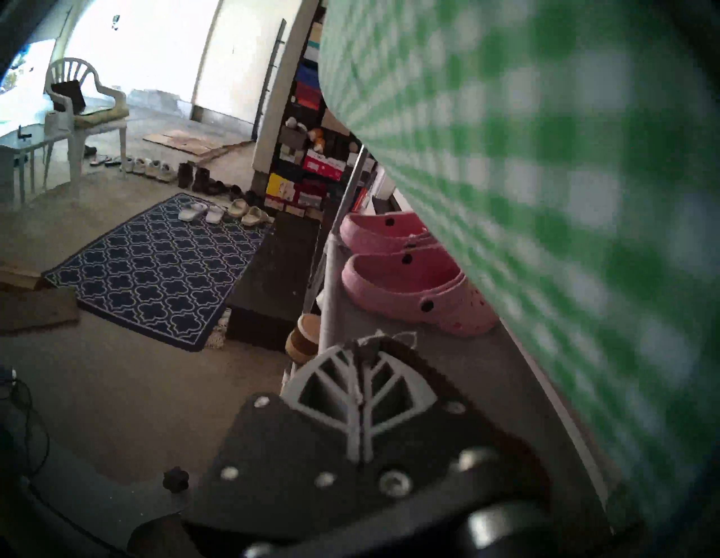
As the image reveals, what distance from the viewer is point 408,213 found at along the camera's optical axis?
0.438 m

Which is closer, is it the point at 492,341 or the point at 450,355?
the point at 450,355

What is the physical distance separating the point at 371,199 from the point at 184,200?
1280 mm

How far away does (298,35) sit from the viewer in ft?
5.244

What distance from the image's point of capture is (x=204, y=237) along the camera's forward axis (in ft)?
4.970

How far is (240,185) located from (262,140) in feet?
1.885

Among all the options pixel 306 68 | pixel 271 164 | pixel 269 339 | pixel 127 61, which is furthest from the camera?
pixel 127 61

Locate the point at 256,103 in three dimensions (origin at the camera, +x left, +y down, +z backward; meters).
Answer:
(1.527, -2.609, -3.928)

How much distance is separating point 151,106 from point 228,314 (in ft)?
15.576

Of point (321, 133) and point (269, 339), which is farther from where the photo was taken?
point (321, 133)

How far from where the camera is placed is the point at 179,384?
80.7cm

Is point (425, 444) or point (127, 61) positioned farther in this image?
point (127, 61)

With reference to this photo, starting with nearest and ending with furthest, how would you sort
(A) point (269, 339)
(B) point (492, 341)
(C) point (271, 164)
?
(B) point (492, 341), (A) point (269, 339), (C) point (271, 164)

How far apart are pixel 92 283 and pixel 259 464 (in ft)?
4.500

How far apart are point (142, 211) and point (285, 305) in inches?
46.46

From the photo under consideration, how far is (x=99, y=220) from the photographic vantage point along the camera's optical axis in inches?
49.38

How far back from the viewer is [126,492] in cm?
44.7

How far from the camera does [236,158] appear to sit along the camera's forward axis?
3.114m

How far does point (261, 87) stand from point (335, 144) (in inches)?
119.76

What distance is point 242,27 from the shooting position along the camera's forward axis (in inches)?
131.28

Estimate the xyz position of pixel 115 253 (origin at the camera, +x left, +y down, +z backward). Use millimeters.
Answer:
(1124, -90, -1125)

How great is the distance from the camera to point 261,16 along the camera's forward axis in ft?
10.720

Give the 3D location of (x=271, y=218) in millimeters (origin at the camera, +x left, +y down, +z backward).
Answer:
(633, -407, -2024)
